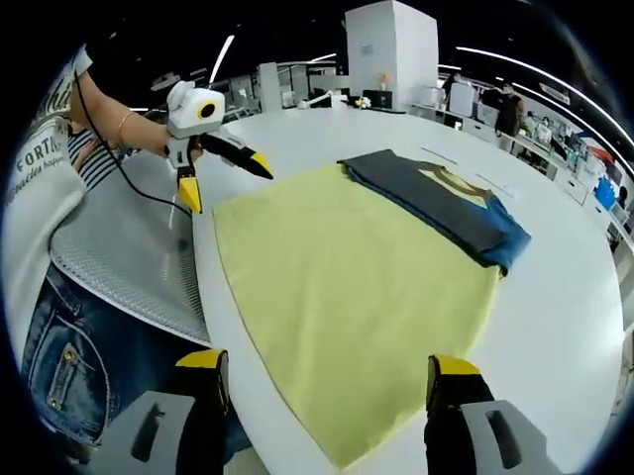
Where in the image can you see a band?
(435, 208)

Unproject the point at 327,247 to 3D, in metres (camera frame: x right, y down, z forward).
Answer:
(0.003, -0.010, 0.224)

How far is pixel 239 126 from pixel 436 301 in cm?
135.4

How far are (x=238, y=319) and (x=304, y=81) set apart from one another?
6.402 metres

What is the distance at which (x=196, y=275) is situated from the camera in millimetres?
229

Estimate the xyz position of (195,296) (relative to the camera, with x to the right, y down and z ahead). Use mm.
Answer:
(-148, 44, 205)

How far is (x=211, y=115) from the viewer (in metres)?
0.205

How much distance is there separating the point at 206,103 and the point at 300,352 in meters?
0.301

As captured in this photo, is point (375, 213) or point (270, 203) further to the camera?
point (270, 203)

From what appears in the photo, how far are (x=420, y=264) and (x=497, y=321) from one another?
4.05 inches

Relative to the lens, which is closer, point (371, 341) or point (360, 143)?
point (371, 341)

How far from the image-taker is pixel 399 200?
0.280m

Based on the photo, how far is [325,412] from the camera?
4.52 inches

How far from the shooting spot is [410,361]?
0.135 meters

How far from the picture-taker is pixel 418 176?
1.092 feet

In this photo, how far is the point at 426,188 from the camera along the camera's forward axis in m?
0.302

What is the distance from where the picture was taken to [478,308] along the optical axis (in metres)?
0.156

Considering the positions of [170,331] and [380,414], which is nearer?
[380,414]
